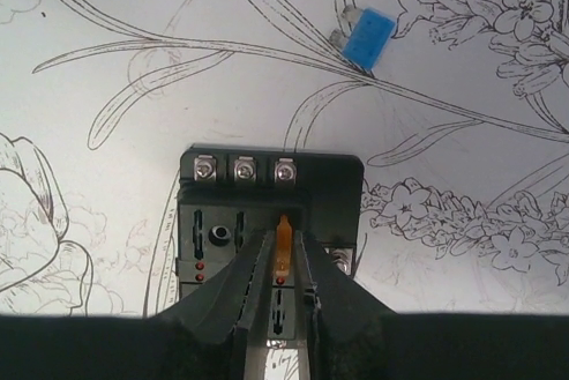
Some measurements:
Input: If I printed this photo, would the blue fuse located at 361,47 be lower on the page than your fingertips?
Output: no
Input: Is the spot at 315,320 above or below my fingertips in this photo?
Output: below
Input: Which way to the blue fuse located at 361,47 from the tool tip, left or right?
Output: right
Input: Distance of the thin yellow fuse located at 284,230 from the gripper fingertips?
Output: 1 cm
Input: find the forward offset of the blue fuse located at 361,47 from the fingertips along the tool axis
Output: 6 cm
